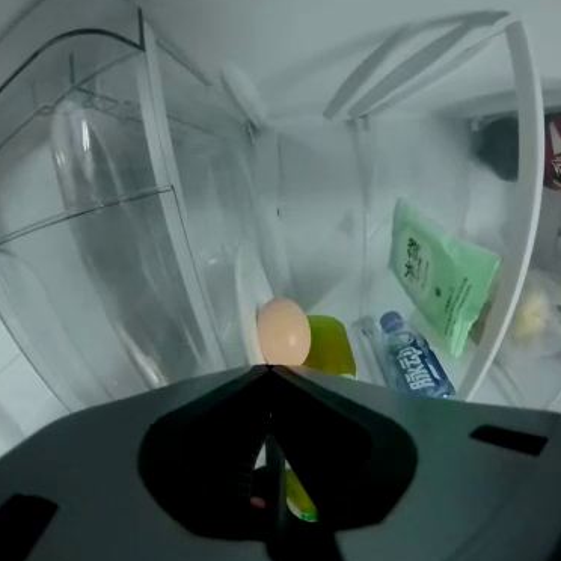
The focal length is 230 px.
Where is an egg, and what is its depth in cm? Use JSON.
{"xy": [282, 323], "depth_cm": 15.5}
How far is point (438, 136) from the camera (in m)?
0.290
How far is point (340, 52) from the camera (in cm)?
11.1
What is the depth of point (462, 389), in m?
0.257
